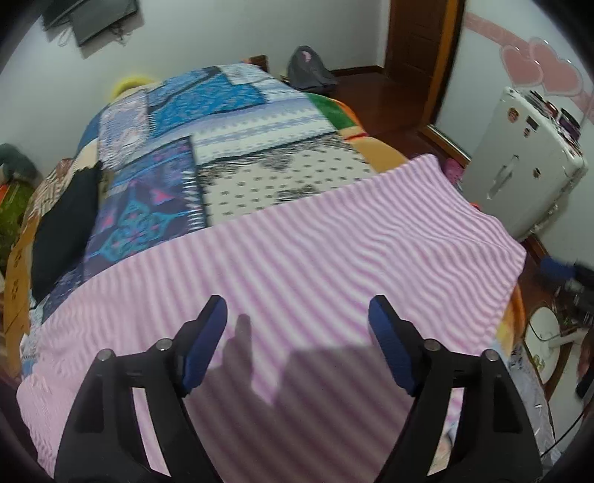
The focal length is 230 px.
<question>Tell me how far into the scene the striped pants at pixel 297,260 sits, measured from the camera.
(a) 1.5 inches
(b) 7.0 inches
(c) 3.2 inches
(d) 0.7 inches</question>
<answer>(b)</answer>
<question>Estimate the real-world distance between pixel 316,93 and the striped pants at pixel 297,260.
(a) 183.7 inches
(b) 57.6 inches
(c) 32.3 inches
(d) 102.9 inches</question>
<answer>(b)</answer>
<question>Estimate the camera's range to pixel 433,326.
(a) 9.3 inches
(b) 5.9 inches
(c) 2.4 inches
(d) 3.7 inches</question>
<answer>(b)</answer>
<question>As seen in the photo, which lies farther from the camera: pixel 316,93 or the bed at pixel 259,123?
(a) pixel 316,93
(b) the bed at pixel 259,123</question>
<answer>(a)</answer>
